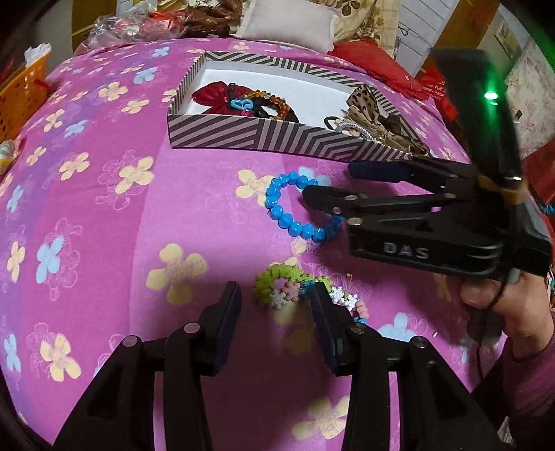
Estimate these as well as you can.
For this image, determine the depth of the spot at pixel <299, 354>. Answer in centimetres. Approximately 11.6 cm.
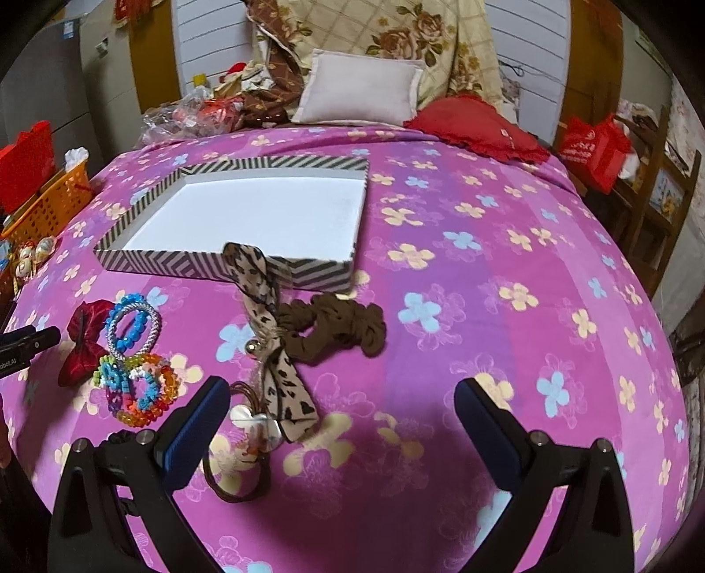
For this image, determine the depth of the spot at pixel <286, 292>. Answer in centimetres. Approximately 22.5 cm.
